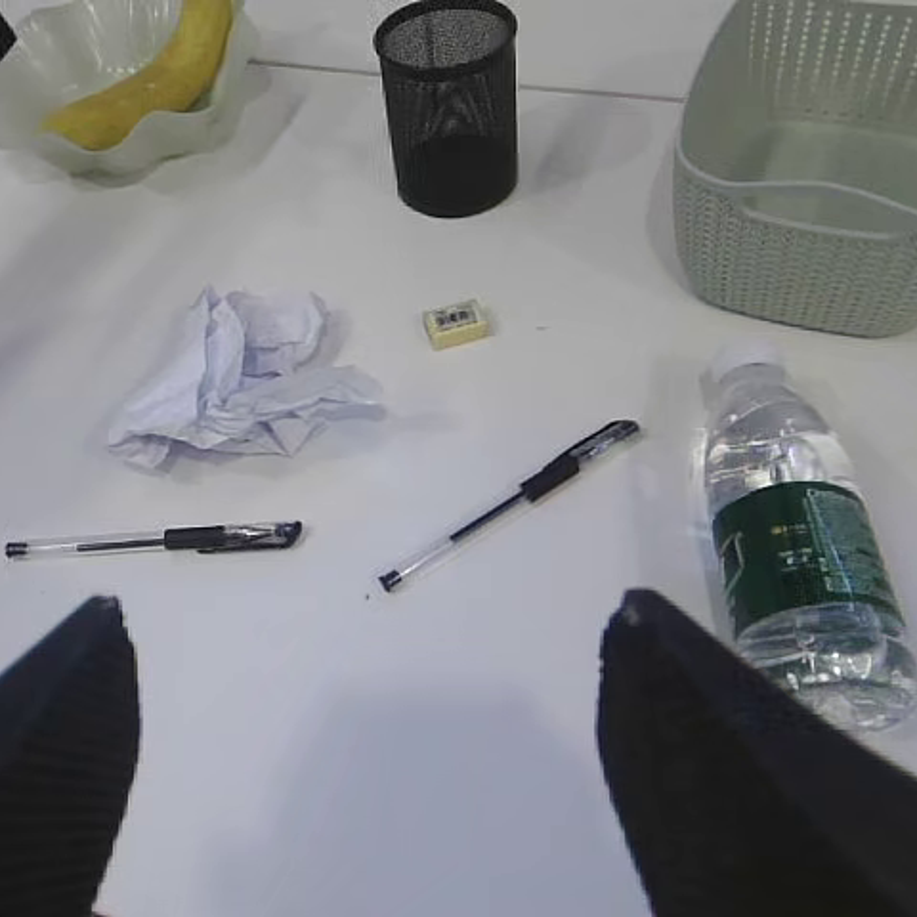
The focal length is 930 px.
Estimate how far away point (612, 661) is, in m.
0.112
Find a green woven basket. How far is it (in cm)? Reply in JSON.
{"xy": [826, 191], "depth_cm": 41.8}
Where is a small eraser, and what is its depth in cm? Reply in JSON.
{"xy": [457, 321], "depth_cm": 52.6}
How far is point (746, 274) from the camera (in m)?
0.480
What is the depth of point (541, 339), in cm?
52.3
